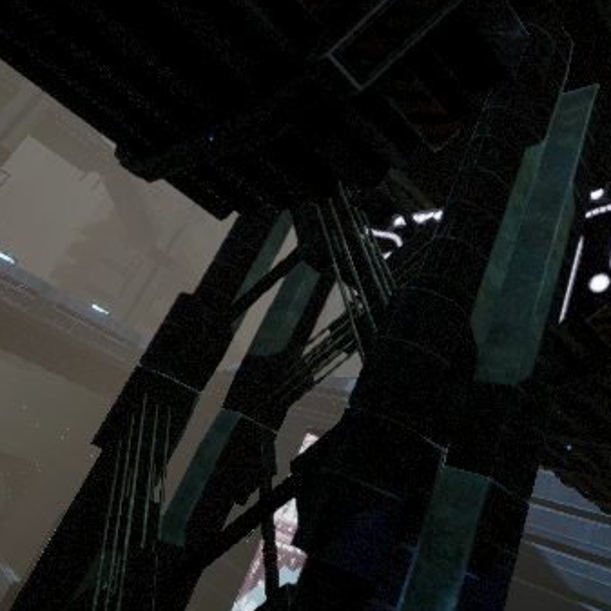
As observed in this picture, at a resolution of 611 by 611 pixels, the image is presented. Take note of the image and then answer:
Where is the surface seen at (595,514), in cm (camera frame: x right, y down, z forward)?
(753, 529, 1464)

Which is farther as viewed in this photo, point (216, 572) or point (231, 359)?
point (231, 359)

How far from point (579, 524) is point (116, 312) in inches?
1565

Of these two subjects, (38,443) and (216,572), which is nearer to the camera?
(216,572)

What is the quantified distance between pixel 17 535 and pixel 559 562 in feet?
116

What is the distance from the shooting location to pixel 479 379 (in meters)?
3.47

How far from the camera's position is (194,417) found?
104 ft

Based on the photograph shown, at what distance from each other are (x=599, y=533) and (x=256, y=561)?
492 inches

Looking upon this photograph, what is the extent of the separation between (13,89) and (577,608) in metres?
48.1

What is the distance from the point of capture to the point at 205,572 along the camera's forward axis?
24960mm

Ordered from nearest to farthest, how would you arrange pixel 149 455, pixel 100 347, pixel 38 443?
pixel 149 455 < pixel 100 347 < pixel 38 443

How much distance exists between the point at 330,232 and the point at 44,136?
169ft

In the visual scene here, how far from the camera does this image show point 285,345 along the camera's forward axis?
216 inches

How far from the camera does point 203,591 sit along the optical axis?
2444cm

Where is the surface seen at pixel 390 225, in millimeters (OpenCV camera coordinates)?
(950, -879, 6084)

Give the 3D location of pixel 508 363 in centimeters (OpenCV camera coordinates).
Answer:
(123, 33, 337)

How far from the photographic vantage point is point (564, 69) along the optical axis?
3.67 m

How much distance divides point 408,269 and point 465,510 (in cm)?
219

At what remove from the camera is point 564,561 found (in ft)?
48.2

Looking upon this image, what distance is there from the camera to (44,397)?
5033cm

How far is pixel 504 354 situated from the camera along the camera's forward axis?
3.42 metres

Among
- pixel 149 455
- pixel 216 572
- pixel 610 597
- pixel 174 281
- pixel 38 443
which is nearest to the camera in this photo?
pixel 149 455
